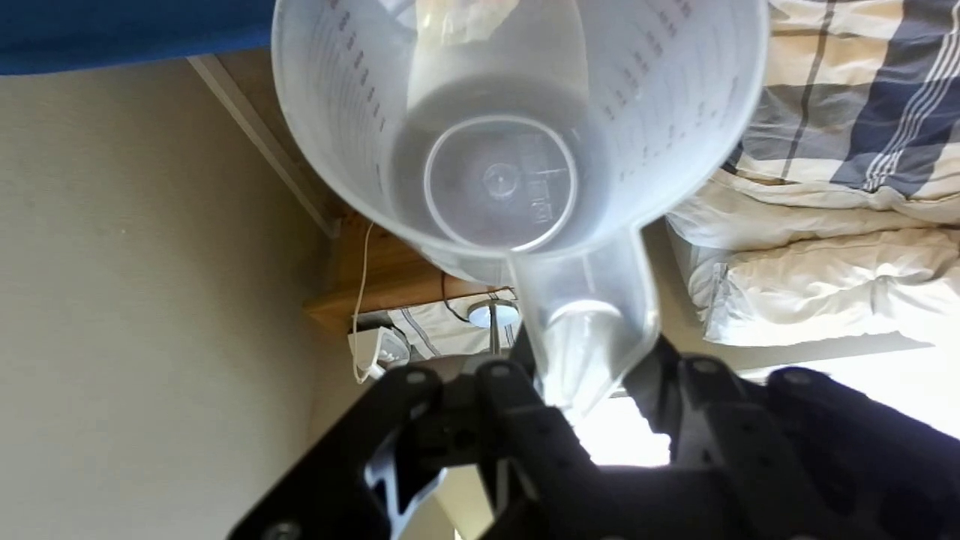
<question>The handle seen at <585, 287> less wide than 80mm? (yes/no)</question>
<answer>yes</answer>
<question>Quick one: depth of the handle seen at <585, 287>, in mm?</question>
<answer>Roughly 150mm from the viewpoint.</answer>
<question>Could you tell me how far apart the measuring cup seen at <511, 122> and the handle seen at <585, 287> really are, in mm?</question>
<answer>I'd say 110mm.</answer>
